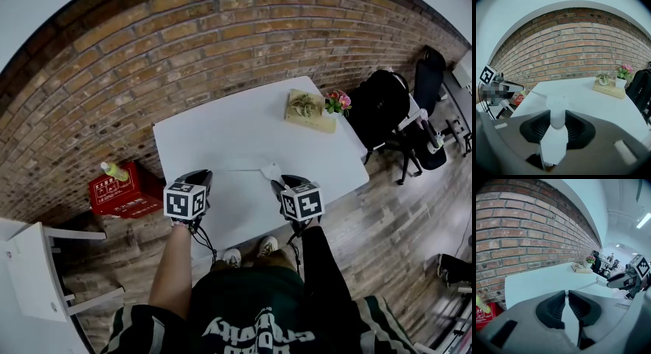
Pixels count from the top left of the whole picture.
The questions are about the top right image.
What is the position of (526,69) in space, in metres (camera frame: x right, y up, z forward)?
(-0.462, 0.223, 0.526)

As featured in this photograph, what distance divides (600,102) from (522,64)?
83.7cm

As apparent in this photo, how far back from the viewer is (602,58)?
0.40 m

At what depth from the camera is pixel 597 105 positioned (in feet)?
0.81

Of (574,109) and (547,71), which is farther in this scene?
(547,71)

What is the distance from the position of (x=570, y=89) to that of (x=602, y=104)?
232 mm

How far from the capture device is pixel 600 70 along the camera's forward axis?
46.5 cm

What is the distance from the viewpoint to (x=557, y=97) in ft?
0.45

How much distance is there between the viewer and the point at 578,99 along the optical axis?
1.019 feet

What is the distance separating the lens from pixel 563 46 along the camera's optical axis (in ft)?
1.26

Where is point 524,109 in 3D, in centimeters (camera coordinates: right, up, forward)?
(-26.4, -15.3, 27.9)

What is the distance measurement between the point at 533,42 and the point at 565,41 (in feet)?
1.05

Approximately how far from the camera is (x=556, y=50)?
40.4 centimetres

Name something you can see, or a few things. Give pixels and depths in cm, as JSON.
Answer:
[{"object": "thin tape", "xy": [539, 95], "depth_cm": 37.9}, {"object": "white tape measure", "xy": [556, 104], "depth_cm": 12.3}]

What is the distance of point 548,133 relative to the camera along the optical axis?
0.17 m

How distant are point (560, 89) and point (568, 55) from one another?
1.044 feet

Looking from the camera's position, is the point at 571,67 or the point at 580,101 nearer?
the point at 580,101

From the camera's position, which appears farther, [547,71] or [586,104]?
[547,71]
